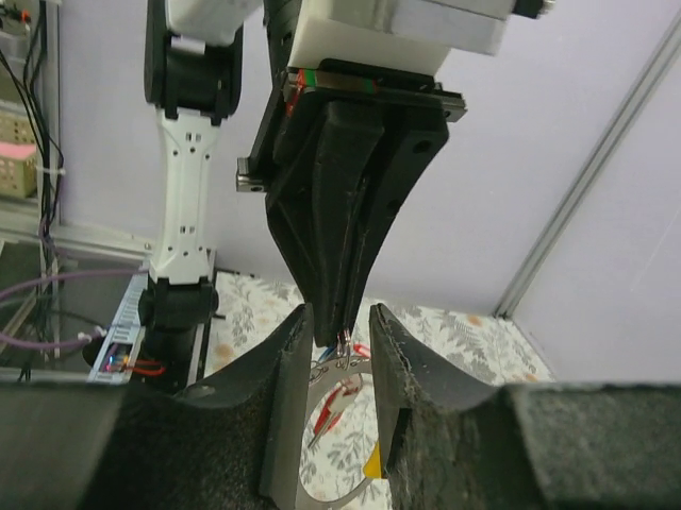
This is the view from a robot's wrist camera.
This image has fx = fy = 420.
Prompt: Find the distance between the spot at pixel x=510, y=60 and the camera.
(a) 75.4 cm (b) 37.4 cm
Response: (a) 75.4 cm

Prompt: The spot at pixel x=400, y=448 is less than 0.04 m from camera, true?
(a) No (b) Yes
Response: (a) No

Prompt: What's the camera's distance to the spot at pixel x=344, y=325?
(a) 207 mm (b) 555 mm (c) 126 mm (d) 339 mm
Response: (a) 207 mm

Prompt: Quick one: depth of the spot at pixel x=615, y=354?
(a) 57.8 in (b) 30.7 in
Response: (b) 30.7 in

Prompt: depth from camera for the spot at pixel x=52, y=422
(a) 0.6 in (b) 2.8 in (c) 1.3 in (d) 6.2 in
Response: (c) 1.3 in

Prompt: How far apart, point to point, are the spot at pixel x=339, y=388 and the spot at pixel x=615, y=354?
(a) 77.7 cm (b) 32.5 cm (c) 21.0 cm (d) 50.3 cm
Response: (a) 77.7 cm

